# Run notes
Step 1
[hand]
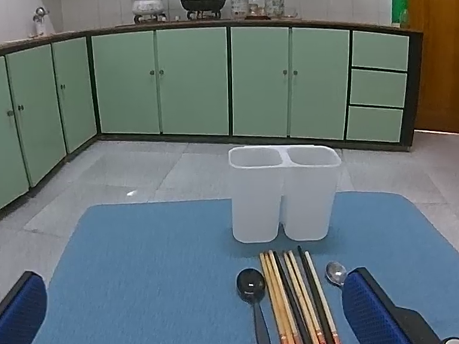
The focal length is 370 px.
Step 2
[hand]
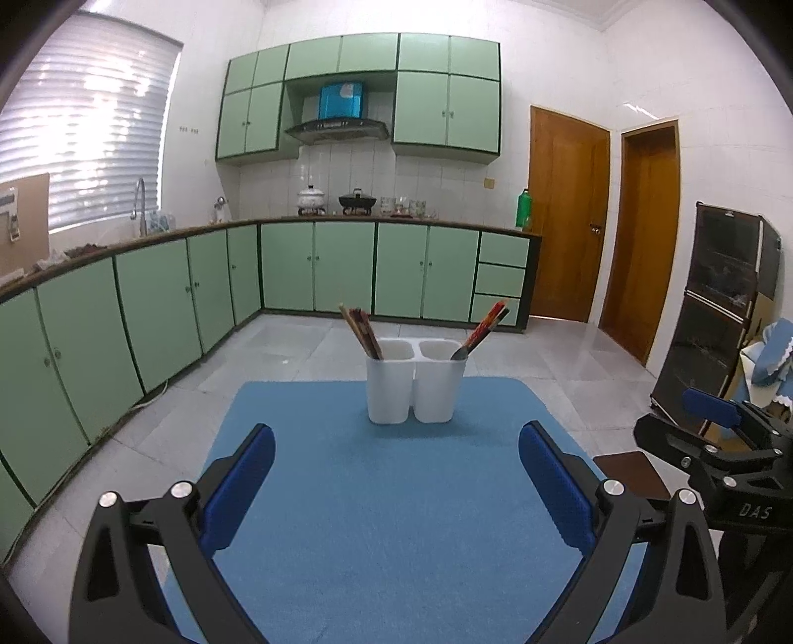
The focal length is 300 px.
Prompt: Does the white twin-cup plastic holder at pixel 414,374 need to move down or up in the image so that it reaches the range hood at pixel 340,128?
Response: up

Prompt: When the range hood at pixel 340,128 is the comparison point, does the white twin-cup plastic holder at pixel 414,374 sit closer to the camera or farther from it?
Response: closer

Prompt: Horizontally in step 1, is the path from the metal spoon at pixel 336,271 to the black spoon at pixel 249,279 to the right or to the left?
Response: left

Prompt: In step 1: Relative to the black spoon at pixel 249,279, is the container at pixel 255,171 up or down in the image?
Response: up

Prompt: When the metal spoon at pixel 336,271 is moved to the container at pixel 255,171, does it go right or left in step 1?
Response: left

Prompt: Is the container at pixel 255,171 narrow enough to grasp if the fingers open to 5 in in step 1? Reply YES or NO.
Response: YES

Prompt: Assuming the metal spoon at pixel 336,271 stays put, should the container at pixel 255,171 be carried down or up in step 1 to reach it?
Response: down

